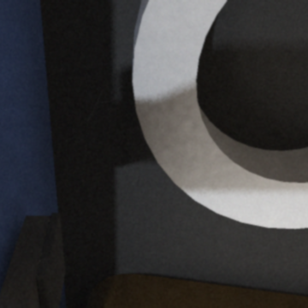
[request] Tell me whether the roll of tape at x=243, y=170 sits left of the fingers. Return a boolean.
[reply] false
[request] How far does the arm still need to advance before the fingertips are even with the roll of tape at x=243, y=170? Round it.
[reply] Looks like 1in.
